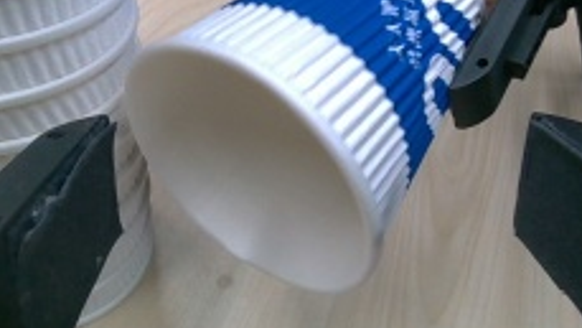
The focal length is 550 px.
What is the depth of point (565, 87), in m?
0.348
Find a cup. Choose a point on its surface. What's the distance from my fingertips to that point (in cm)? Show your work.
Where the fingertips would meet: at (311, 148), depth ≈ 11.4 cm
Cup: at (288, 97), depth ≈ 11.0 cm
Ahead = object depth - fingertip depth = 11.0 - 11.4 = -0.4 cm
Right of the fingertips ≈ -0.5 cm
Down from the fingertips ≈ -1.0 cm
Straight-line distance = √(ahead² + right² + down²) = √((-0.4)² + (-0.5)² + (-1.0)²) = 1.2 cm
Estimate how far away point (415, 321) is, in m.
0.214
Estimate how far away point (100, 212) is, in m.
0.089
